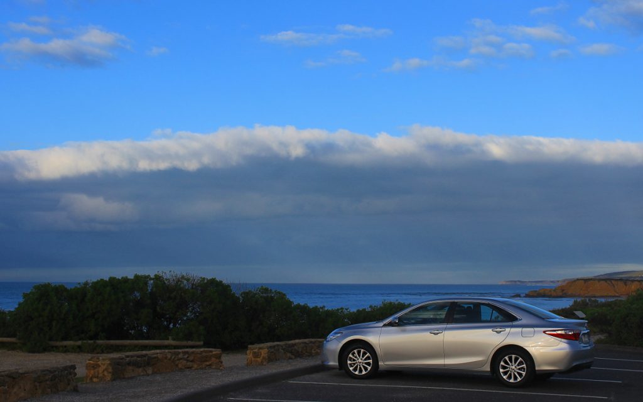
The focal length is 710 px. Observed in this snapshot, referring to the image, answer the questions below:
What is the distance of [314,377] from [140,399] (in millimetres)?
4139

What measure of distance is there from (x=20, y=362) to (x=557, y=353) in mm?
14889

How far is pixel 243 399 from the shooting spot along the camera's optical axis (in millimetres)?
11180

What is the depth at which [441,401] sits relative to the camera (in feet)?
35.6

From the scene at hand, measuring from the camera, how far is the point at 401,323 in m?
13.0

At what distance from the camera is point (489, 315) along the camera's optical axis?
1252cm

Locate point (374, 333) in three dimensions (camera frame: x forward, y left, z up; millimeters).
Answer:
(13070, -979, -2450)

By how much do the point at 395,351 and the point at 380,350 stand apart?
32 cm

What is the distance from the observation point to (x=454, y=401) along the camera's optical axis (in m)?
10.9

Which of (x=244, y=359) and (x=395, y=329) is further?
(x=244, y=359)

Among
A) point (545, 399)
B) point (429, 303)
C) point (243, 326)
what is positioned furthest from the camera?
point (243, 326)

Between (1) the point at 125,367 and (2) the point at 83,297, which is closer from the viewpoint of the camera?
(1) the point at 125,367

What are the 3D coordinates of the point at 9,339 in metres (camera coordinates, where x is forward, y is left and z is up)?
(22.61, 9.97, -4.42)

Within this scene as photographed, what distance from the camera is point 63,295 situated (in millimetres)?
23234

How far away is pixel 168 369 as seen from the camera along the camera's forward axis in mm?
14086

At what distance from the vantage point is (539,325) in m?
11.9

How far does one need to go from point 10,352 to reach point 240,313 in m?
7.32

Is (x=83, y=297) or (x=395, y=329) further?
(x=83, y=297)

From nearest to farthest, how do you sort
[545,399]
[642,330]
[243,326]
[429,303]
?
[545,399], [429,303], [642,330], [243,326]

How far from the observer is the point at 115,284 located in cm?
2377

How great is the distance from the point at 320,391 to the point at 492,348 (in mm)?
3028

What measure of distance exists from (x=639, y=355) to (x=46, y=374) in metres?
14.8

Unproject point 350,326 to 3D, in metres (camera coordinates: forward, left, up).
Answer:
(13.52, -0.56, -2.39)
